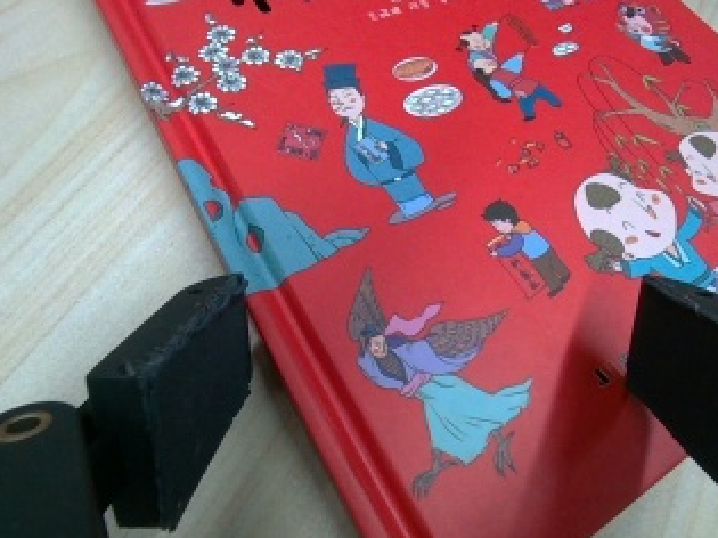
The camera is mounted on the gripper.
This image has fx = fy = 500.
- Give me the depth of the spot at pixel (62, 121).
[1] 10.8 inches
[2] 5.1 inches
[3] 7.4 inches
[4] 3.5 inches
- 2
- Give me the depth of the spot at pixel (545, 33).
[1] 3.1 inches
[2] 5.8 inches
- 2
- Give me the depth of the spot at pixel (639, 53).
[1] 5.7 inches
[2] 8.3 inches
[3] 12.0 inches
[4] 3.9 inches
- 1
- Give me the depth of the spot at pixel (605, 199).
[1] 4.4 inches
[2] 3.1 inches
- 1
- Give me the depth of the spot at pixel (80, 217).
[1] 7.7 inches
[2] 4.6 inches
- 2
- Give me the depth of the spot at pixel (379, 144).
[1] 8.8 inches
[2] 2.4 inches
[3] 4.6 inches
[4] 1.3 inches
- 3
